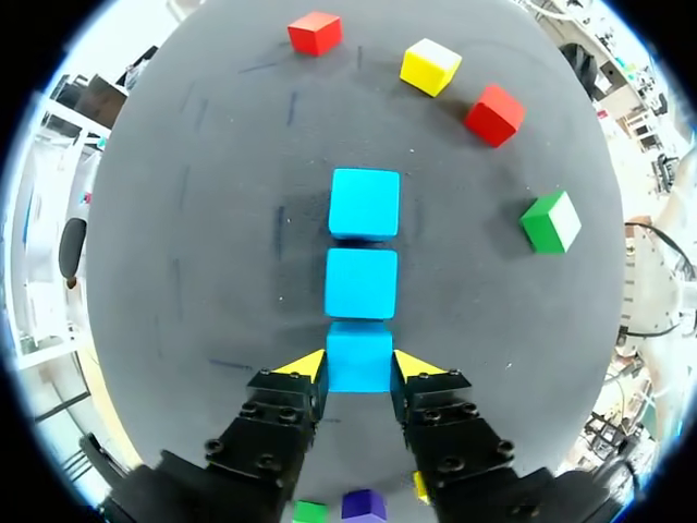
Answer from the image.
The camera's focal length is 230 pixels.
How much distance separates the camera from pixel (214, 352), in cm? about 13 centimetres
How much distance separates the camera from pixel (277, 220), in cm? about 13 centimetres
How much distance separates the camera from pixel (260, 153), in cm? about 13 centimetres
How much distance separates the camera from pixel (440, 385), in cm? about 7 centimetres
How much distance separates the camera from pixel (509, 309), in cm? about 13 centimetres
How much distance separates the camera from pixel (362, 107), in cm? about 13 centimetres
